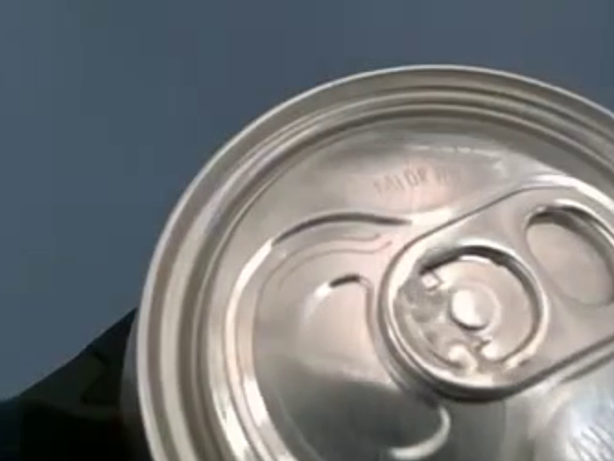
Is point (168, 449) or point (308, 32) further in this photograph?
point (308, 32)

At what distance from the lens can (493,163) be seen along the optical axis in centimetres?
7.9

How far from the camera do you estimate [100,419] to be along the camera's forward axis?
0.06m

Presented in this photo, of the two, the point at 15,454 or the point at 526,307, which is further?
the point at 526,307

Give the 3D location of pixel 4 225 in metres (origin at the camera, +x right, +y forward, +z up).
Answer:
(-0.101, 0.208, 0.002)

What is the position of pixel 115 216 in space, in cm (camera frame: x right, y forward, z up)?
(-6.5, 21.0, 0.5)

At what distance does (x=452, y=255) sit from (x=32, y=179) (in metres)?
0.18

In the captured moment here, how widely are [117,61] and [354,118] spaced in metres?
0.18

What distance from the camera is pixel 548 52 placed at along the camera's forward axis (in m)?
0.24

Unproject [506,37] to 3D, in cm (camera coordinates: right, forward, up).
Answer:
(8.4, 24.3, 8.1)

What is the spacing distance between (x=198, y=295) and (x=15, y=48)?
20.9 centimetres

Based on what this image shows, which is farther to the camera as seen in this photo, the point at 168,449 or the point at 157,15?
the point at 157,15

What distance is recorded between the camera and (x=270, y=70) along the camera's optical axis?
23.5 centimetres

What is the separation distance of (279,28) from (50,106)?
93 mm

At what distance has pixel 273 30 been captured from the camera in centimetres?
24.3

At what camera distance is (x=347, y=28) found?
0.24 metres

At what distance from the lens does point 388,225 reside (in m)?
0.08

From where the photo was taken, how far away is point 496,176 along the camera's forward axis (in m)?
0.08

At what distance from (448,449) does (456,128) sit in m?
0.04

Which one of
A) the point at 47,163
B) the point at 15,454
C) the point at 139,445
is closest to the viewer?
the point at 15,454

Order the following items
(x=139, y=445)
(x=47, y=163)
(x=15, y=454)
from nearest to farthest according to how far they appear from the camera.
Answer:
1. (x=15, y=454)
2. (x=139, y=445)
3. (x=47, y=163)

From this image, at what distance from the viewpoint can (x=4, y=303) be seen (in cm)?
19.7
